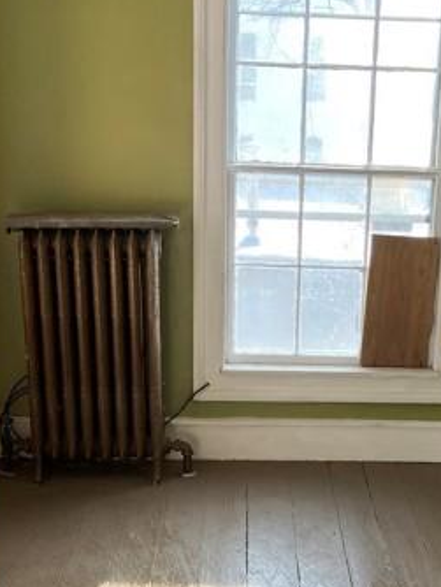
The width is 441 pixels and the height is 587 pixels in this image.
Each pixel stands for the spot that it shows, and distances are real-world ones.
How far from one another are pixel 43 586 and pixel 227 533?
0.66 m

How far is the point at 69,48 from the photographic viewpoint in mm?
3941

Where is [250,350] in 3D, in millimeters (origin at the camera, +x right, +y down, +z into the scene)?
(116, 222, 4181)

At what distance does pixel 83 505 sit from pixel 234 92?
5.14ft

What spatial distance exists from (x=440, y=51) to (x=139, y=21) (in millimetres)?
1075

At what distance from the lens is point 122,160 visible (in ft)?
13.2

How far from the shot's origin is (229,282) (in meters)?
4.10

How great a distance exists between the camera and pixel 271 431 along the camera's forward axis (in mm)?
4194

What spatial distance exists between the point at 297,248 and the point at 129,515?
118 centimetres

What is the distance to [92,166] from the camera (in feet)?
13.2

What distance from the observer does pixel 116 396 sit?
3918 mm

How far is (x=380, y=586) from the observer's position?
318 cm

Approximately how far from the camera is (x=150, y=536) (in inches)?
139

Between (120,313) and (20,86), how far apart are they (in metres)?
0.87

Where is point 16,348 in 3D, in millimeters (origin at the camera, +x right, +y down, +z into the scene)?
(-765, 214, 4157)

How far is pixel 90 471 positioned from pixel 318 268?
116 cm

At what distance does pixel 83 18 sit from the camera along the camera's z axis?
392cm

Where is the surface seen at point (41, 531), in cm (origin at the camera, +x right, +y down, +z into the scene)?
(-59, 79, 356)
